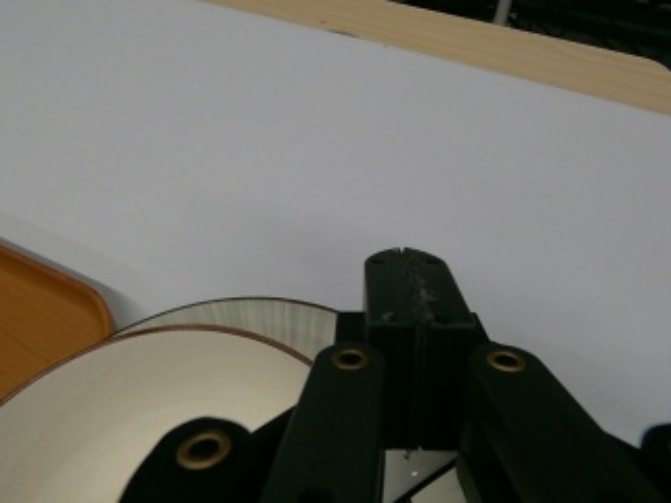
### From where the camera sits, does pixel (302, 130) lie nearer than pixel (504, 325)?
Nope

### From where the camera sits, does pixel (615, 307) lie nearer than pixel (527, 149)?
Yep

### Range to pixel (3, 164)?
Roughly 0.267 m

